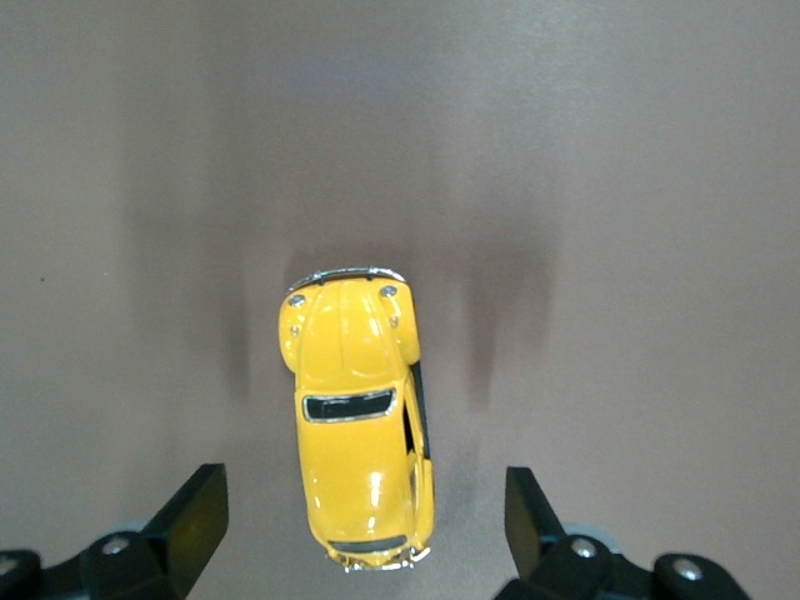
| fingertip move to the yellow beetle car at (x=348, y=336) (cm; use signs: + is left and down and forward) | +0.7, -4.9, -0.2 |
